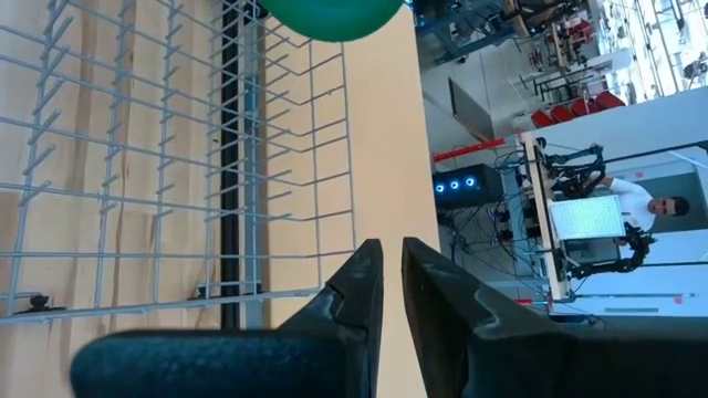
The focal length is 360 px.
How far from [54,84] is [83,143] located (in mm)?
72

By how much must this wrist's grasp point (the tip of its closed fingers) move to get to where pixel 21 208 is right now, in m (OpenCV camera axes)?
(-0.355, -0.004, 0.262)

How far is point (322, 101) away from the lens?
818 mm

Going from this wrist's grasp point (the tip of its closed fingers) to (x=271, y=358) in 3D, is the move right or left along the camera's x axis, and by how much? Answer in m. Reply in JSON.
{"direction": "left", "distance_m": 0.018}

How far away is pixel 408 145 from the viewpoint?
115.2 cm

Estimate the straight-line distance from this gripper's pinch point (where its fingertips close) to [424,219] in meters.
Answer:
1.054

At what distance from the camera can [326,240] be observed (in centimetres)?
73.9

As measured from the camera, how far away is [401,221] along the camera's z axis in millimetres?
1014

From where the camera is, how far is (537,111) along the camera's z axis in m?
5.270

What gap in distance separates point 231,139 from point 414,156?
70.4 cm

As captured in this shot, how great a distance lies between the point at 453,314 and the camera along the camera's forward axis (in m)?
0.066

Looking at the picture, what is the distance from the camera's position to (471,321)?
0.202ft

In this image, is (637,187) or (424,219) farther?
(637,187)

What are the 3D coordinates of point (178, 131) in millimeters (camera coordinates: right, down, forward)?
(-256, -94, 527)

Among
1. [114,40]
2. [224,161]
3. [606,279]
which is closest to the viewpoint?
[114,40]

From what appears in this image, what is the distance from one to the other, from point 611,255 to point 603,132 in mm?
2471

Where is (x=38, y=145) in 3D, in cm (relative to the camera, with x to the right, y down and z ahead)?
(-34.7, -5.4, 39.3)

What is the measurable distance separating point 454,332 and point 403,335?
913mm

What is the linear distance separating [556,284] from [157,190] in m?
2.746

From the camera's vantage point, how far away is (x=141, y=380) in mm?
36

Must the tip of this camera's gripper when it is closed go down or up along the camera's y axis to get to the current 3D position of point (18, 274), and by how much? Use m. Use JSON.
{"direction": "down", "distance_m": 0.063}

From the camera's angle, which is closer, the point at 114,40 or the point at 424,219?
the point at 114,40

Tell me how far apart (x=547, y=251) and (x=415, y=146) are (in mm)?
1907

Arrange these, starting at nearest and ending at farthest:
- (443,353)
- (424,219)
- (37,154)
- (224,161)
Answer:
1. (443,353)
2. (37,154)
3. (224,161)
4. (424,219)

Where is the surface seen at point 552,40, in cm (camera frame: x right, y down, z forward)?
(285.2, -220.0, 508.4)

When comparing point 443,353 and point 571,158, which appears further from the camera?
point 571,158

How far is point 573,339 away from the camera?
0.117 ft
